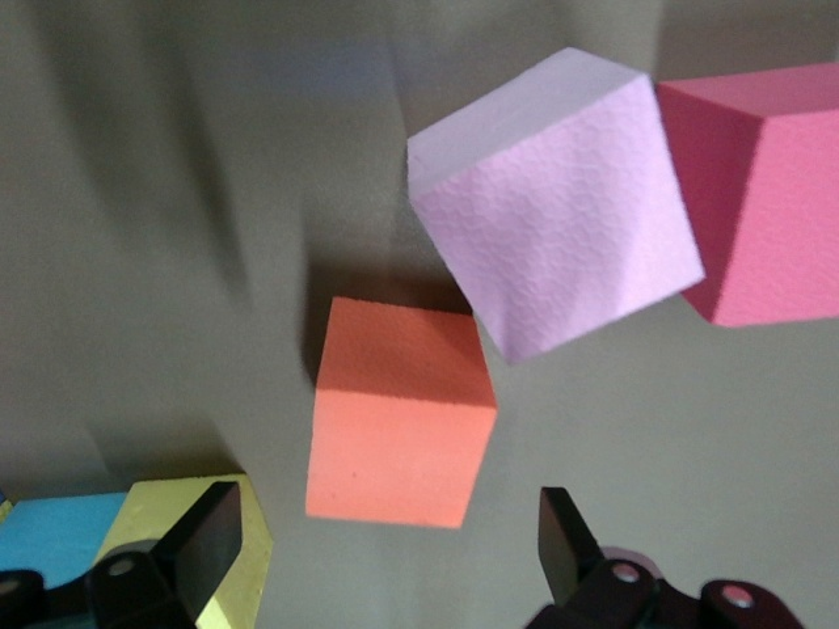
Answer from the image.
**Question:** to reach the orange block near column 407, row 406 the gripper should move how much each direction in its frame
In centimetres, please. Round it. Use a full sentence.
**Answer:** The three-part move needed to put the fingertips on the orange block near column 407, row 406 is 1 centimeter right, 3 centimeters up and 0 centimeters forward.

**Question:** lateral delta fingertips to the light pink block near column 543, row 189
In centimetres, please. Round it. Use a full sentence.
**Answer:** Taken left-right from the claw, the light pink block near column 543, row 189 is located 4 centimeters right.

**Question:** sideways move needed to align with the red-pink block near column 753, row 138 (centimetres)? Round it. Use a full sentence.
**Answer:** With respect to the gripper tips, the lateral displacement of the red-pink block near column 753, row 138 is 9 centimeters right.

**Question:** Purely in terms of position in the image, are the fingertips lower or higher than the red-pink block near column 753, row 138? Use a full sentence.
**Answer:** The fingertips are lower in the image.

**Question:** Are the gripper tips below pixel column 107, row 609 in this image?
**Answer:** No.

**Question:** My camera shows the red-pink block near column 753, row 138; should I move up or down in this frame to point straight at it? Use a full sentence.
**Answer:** Going by the hand-eye camera, the hand must shift toward the red-pink block near column 753, row 138 up.

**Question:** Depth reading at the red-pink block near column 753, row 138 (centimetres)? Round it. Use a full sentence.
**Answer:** Along the camera's viewing axis, the red-pink block near column 753, row 138 is 12 centimeters out.

